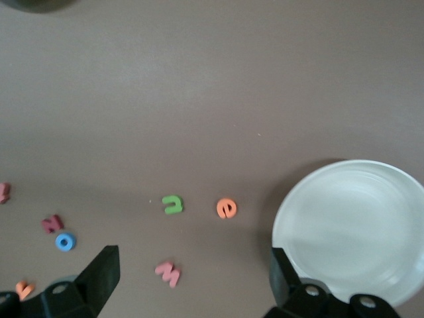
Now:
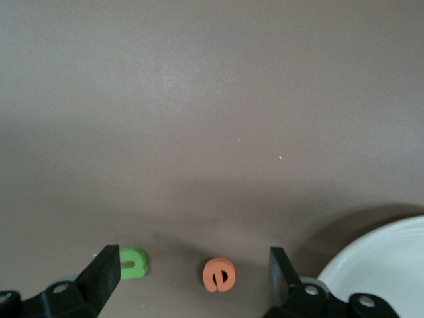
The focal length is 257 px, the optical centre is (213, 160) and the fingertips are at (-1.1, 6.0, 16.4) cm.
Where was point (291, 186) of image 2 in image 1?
[267, 151]
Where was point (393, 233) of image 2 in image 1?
[323, 173]
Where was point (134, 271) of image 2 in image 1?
[175, 208]
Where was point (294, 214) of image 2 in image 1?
[270, 167]
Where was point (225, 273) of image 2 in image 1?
[230, 206]
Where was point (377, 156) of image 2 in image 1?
[317, 130]
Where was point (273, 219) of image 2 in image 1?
[258, 171]
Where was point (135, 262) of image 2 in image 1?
[175, 202]
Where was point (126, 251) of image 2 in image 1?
[170, 196]
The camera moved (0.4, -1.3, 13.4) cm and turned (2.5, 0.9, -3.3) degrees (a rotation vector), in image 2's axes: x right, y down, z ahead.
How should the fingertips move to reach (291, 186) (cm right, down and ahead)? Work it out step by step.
In image 1: (267, 151)
Lens distortion: small
Without the rotation = (267, 151) rotated by (-2.5, -0.9, 3.3) degrees = (263, 165)
Parallax in x = 263 - 291 = -28 px
Pixels from centre = 263 - 213 = 50 px
Depth = (focal length * move right - pixels from centre * move ahead) / parallax = (257 * 0.4 - 50 * 13.4) / (-28) = (102.8 - 670) / (-28) = -567.2 / (-28) = 20.3 cm
Right of the camera = (x - centre x) * depth / focal length = (291 - 213) * 20.3 / 257 = 6.2 cm
Down from the camera = (y - centre y) * depth / focal length = (186 - 160) * 20.3 / 257 = 2.1 cm
From the fingertips = (right, down, depth) - fingertips = (6.2, 2.1, 20.3) - (-1.1, 6.0, 16.4) = (7.3, -3.9, 3.9) cm
Between the fingers? no
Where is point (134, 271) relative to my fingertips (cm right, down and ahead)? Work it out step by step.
In image 1: (175, 208)
Lens distortion: small
Without the rotation = (175, 208) rotated by (-2.5, -0.9, 3.3) degrees = (167, 217)
Parallax in y = 217 - 271 = -54 px
Pixels from centre = 217 - 160 = 57 px
Depth = (focal length * move down - pixels from centre * move ahead) / parallax = (257 * (-1.3) - 57 * 13.4) / (-54) = (-334.1 - 763.8) / (-54) = -1097.9 / (-54) = 20.3 cm
Right of the camera ≈ -6.4 cm
Down from the camera ≈ 9.0 cm
From the fingertips = (right, down, depth) - fingertips = (-6.4, 9.0, 20.3) - (-1.1, 6.0, 16.4) = (-5.3, 3.0, 3.9) cm
Between the fingers? no
